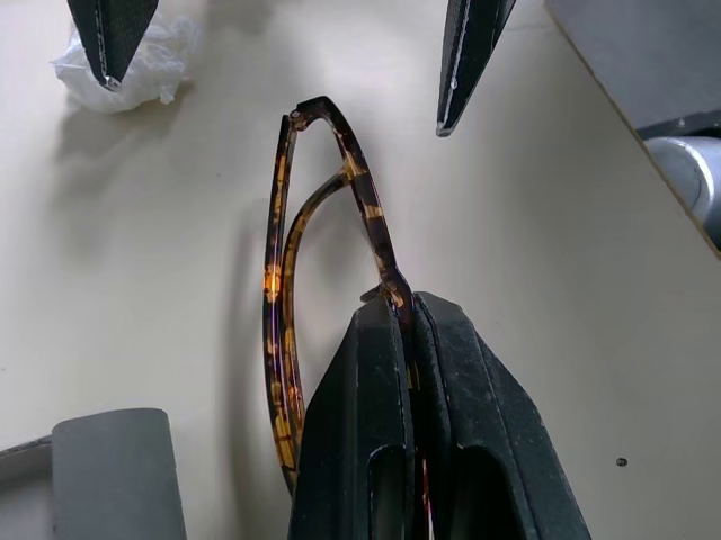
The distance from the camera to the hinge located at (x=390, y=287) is 9 cm.
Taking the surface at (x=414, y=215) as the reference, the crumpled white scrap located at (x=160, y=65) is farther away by 4 cm.
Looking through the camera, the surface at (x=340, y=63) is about 18 cm away.
